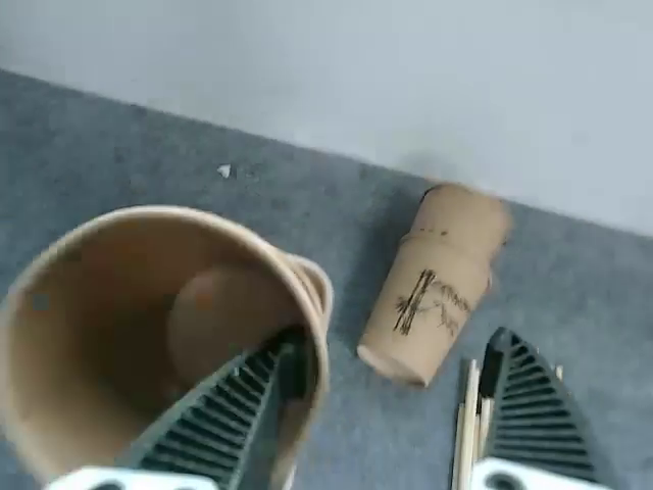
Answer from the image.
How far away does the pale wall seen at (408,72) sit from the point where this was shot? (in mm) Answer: 341 millimeters
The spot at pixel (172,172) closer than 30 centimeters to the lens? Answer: Nope
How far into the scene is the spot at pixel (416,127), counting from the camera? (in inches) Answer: 14.9 inches
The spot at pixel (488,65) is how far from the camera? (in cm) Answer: 32.4 centimeters
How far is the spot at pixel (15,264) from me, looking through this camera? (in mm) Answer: 335 millimeters
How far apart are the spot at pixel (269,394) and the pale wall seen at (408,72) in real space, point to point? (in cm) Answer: 29.6 centimeters
